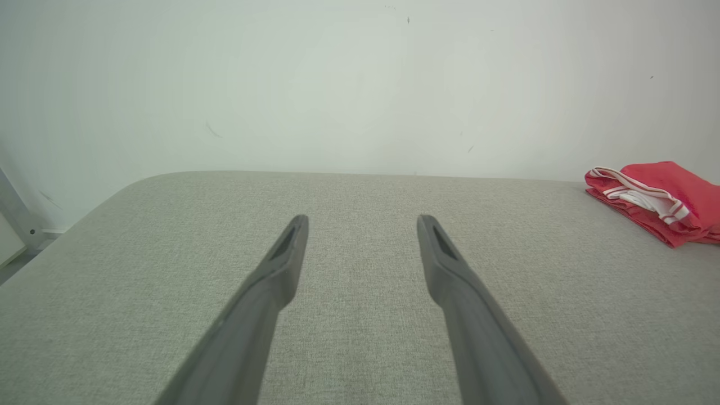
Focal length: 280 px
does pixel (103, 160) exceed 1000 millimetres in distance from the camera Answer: No.
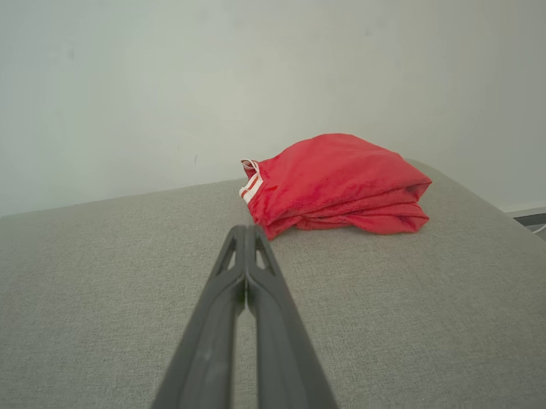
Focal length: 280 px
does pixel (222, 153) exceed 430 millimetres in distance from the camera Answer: Yes.
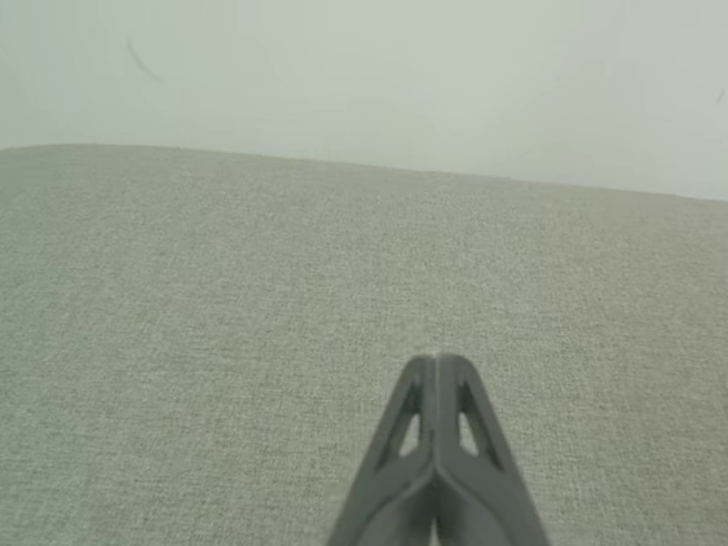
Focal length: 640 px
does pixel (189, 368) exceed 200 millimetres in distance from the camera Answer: Yes.
